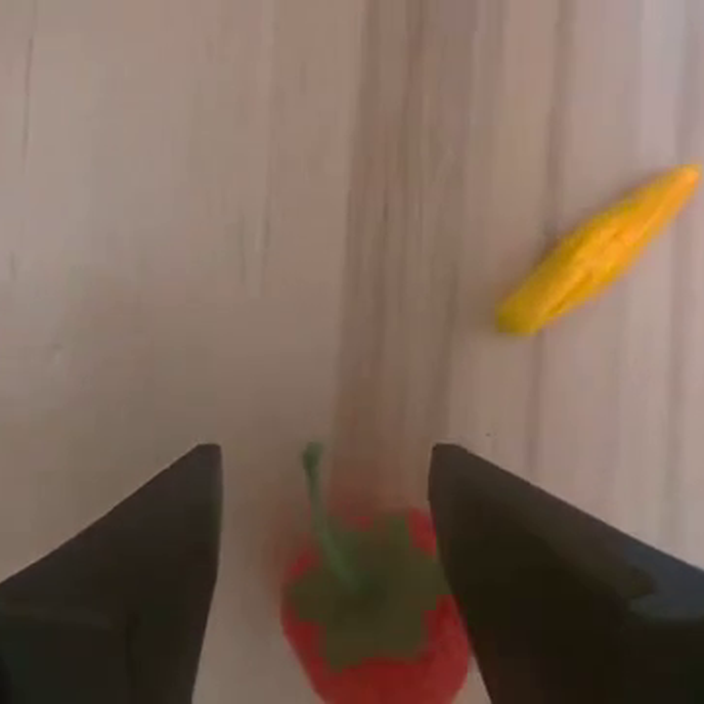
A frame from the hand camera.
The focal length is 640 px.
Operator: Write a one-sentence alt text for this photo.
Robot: A dark two-fingered gripper is positioned around a red strawberry-like object on a wooden surface, with a yellow elongated object nearby.
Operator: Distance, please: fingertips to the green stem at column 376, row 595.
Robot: 0.03 meters
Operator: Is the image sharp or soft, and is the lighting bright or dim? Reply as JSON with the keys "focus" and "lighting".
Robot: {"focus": "soft", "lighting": "dim"}
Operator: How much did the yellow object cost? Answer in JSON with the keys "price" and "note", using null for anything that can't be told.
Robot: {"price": null, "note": "The photo doesn't show what the yellow object cost."}
